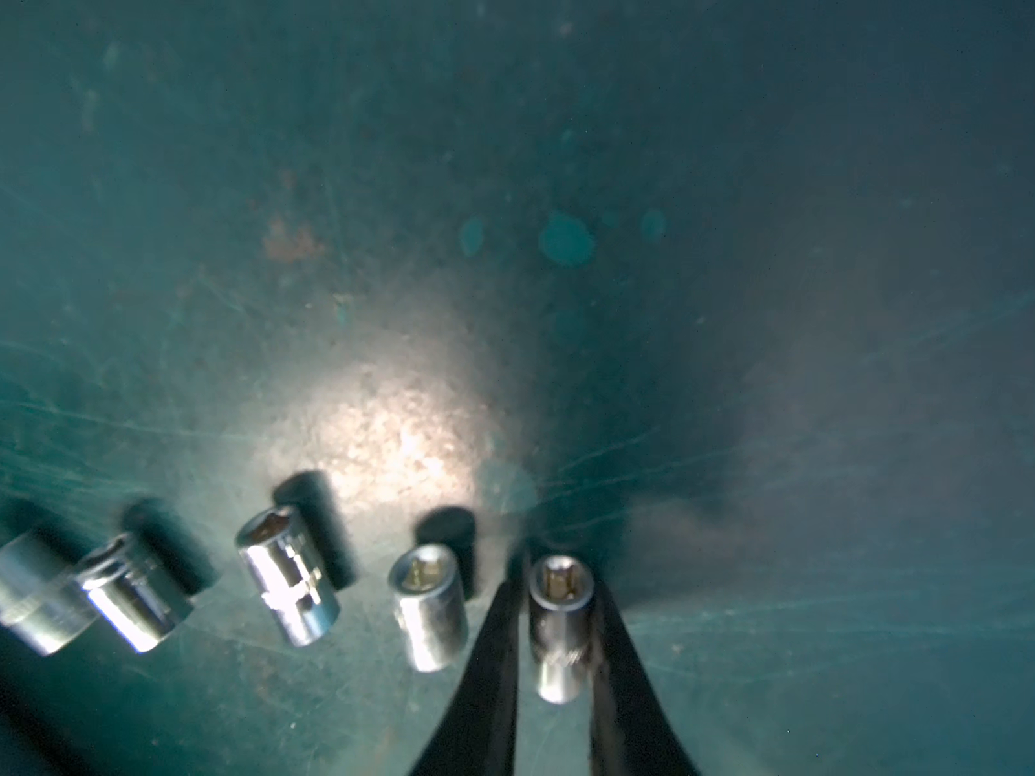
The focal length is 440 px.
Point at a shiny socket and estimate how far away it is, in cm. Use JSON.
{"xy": [426, 583], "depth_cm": 8.4}
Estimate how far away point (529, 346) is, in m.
0.073
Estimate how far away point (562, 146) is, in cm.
6.2
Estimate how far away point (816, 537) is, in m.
0.083
